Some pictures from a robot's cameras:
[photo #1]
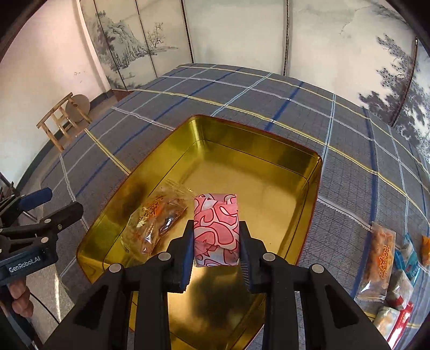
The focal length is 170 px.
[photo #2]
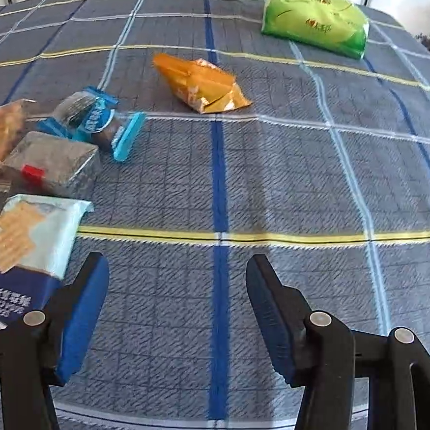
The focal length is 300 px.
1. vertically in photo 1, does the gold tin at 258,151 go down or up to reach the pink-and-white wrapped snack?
down
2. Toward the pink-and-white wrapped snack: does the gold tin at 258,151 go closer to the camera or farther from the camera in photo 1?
closer
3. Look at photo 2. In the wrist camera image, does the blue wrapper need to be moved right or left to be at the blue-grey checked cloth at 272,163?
right
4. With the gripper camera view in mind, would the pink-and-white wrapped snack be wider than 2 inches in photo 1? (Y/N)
N
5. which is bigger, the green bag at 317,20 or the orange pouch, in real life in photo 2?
the green bag
